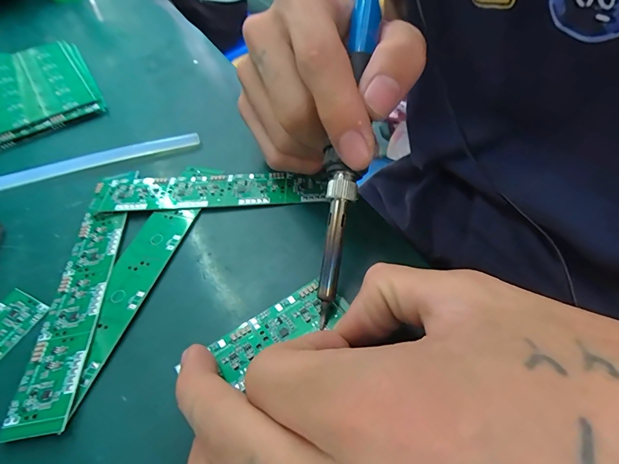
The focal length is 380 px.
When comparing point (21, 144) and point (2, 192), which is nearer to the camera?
point (2, 192)

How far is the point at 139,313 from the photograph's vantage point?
169mm

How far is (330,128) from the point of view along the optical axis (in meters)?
0.15

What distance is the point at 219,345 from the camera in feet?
0.51

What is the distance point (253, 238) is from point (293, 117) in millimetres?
63

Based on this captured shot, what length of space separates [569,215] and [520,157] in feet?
0.17

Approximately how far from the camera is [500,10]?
9.06 inches

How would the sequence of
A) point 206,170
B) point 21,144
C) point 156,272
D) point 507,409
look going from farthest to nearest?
point 21,144, point 206,170, point 156,272, point 507,409

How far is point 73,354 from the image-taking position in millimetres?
155

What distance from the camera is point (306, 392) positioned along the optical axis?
8.6 cm

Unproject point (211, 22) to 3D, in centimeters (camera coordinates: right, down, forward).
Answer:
(-23.5, -50.1, 90.8)

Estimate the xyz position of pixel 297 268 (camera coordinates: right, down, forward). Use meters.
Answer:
(-0.006, 0.017, 0.178)

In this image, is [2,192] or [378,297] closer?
[378,297]

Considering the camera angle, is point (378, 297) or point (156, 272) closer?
point (378, 297)

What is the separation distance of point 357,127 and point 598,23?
0.16 meters

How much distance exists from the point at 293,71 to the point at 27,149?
21.9 cm

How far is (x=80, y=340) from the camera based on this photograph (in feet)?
0.52

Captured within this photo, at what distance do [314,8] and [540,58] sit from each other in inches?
6.41

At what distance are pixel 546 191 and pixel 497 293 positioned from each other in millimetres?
193

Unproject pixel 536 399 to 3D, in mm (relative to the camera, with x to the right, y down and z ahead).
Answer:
(45, 33, 76)

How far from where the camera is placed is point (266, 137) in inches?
7.83

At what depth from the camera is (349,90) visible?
14.6cm

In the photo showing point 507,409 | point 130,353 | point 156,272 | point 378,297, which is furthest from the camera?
point 156,272
